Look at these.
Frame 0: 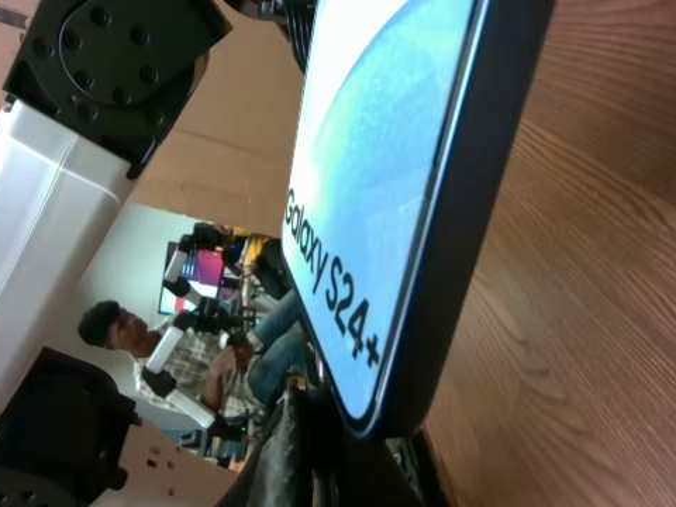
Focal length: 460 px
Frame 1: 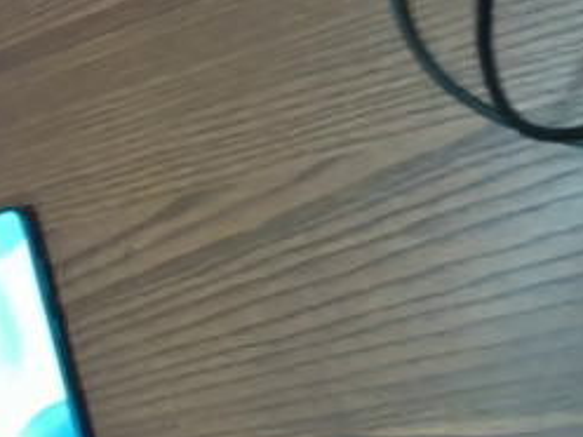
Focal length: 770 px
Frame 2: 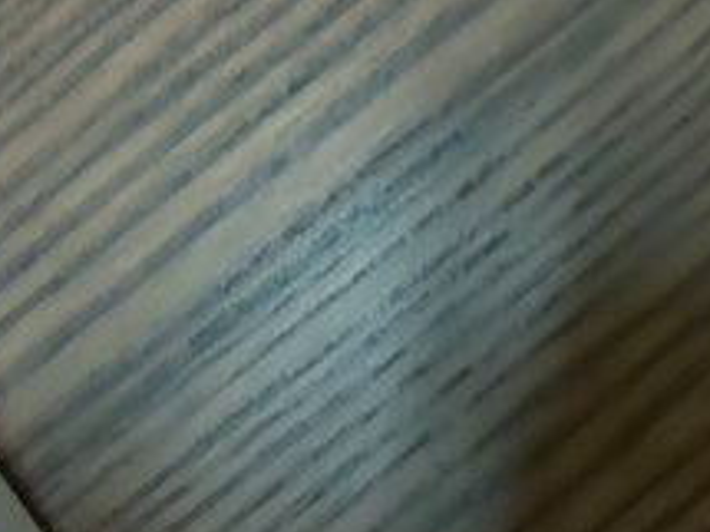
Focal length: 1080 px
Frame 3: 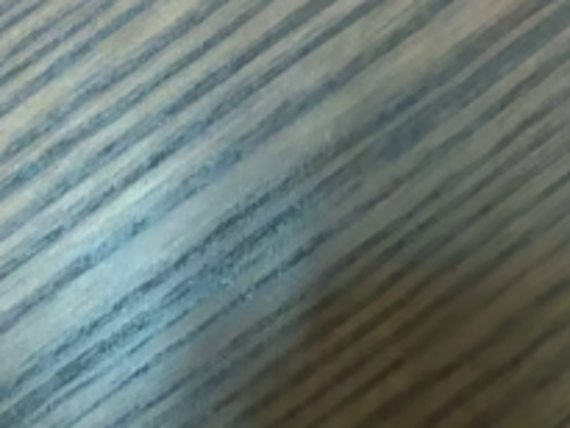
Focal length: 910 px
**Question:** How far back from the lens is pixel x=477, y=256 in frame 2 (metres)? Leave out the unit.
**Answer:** 0.125

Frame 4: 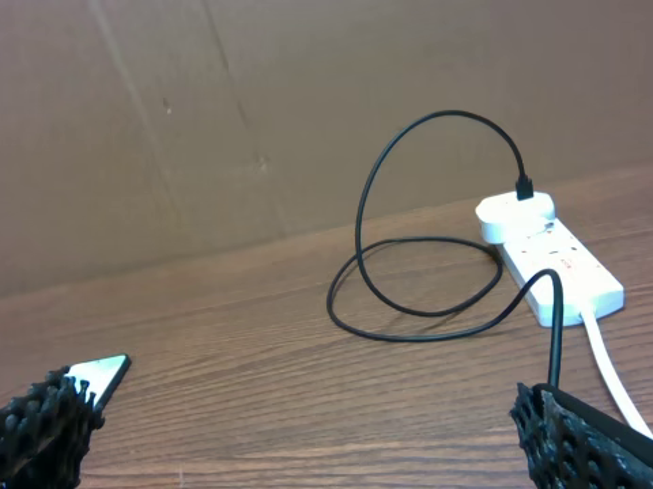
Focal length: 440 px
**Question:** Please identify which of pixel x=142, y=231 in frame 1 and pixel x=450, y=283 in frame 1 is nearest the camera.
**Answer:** pixel x=450, y=283 in frame 1

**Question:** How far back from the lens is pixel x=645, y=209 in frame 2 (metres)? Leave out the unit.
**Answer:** 0.121

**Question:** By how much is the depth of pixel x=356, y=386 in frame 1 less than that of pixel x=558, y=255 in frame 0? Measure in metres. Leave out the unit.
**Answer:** 0.062

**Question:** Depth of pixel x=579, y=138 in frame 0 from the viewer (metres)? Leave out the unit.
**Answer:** 0.401

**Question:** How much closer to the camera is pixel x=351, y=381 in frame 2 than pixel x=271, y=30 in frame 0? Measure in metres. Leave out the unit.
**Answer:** 0.690

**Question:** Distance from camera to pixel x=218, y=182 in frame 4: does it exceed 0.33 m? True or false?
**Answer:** true

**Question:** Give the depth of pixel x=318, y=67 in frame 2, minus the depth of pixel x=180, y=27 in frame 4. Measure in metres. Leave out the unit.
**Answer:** -0.414

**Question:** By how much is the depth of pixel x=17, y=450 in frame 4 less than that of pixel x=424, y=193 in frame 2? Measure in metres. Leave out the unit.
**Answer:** 0.057

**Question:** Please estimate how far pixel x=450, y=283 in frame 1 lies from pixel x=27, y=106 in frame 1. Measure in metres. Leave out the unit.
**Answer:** 0.239

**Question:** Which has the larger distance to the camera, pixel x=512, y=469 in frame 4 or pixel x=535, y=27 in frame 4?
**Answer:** pixel x=535, y=27 in frame 4

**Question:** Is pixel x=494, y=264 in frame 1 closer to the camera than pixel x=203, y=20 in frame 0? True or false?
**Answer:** false

